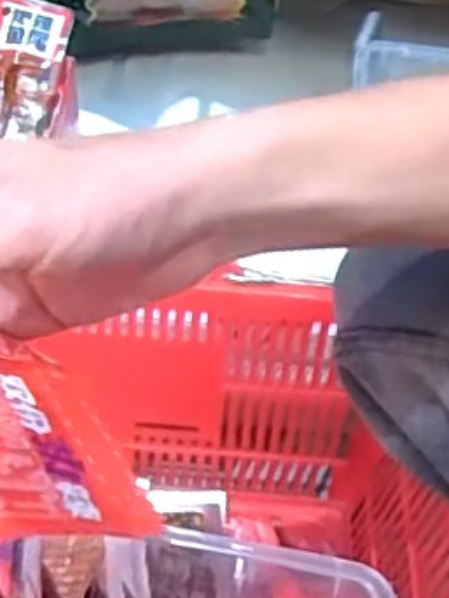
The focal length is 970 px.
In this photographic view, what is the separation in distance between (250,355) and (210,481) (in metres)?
0.126

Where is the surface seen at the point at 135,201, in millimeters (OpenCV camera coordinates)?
(-26, -28, 275)

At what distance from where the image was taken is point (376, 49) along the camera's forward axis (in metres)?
0.682

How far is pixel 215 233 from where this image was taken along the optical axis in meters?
0.304

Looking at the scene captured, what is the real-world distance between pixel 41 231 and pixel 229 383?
395 millimetres

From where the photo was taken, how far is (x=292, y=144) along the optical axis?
304 millimetres

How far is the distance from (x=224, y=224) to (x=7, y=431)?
0.091 m

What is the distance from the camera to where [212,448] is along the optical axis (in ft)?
2.258

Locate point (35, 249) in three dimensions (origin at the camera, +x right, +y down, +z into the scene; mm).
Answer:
(-52, -14, 266)

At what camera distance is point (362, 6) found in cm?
92.5

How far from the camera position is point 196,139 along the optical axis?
294 mm

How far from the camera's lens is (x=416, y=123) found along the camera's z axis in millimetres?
314

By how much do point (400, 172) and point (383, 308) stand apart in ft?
0.475

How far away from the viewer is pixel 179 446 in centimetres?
68.7

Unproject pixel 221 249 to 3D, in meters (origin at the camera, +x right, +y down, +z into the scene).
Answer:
(-0.001, -0.016, 0.313)

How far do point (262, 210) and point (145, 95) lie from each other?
55.9 cm

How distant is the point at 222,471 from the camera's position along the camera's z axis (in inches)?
28.90
